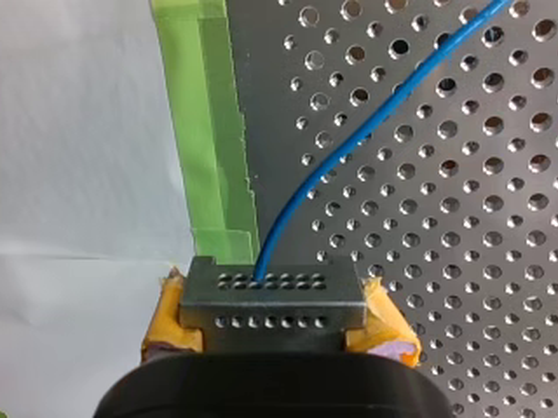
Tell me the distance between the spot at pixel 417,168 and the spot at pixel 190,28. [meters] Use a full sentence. The spot at pixel 417,168 and the spot at pixel 190,28 sit about 0.135 meters from each other.
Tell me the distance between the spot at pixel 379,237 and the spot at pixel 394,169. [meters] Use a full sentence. The spot at pixel 379,237 and the spot at pixel 394,169 sit about 0.043 meters from each other.
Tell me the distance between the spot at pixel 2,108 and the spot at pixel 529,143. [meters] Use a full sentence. The spot at pixel 2,108 and the spot at pixel 529,143 sit about 0.312 meters from each other.
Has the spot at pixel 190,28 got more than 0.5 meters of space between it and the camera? no
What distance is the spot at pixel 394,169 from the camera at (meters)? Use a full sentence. The camera sees the spot at pixel 394,169 at a depth of 0.273 meters.
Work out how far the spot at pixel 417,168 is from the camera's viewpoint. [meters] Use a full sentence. Relative to the camera, the spot at pixel 417,168 sits at a depth of 0.269 meters.
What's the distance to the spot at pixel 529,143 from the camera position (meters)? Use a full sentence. The spot at pixel 529,143 lies at roughly 0.251 meters from the camera.
